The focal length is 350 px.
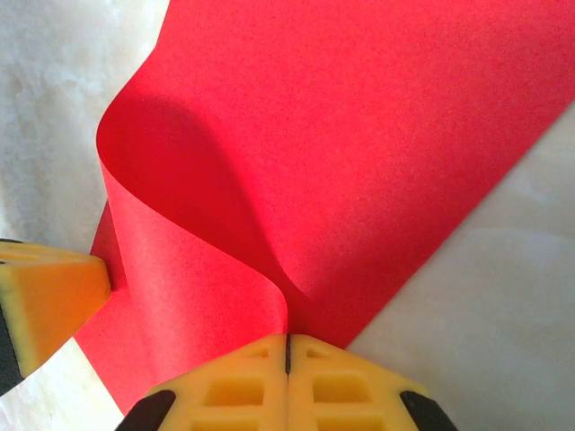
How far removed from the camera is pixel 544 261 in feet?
0.206

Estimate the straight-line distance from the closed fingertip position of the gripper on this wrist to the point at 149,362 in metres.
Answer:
0.060

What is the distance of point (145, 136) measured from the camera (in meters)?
0.106

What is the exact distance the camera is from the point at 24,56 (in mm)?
146

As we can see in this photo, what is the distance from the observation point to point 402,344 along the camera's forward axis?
0.260 ft

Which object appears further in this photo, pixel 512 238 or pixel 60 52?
pixel 60 52

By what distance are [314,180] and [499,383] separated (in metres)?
0.057

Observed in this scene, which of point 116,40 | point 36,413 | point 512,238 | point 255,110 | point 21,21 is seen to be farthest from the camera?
point 36,413

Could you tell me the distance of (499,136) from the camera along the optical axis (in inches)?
2.49

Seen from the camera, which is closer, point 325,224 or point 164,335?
point 325,224

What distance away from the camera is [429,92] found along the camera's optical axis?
6.8cm

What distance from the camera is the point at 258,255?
0.093m

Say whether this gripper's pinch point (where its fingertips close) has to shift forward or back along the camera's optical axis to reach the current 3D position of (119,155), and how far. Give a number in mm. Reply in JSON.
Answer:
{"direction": "forward", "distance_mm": 18}

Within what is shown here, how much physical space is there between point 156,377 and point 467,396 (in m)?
0.094

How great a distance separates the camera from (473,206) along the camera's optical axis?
6.7cm

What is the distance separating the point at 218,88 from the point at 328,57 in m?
0.031

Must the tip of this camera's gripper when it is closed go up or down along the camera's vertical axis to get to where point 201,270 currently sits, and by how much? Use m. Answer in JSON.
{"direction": "up", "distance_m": 0.021}

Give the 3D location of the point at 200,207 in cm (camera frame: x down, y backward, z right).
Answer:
(-0.3, -9.9, -2.4)

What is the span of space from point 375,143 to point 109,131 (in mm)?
86

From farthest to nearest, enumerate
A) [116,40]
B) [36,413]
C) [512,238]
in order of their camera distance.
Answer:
[36,413] > [116,40] > [512,238]

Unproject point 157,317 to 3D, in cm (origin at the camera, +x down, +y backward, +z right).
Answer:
(3.0, -10.6, -3.9)

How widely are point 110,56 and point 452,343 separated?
13.1cm

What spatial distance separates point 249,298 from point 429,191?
5.3 cm

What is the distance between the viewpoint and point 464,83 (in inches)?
2.55

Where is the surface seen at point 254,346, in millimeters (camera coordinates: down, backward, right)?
(29, -82, -8)

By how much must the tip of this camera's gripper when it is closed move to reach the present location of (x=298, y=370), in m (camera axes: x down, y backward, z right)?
(-0.005, 0.023, 0.002)
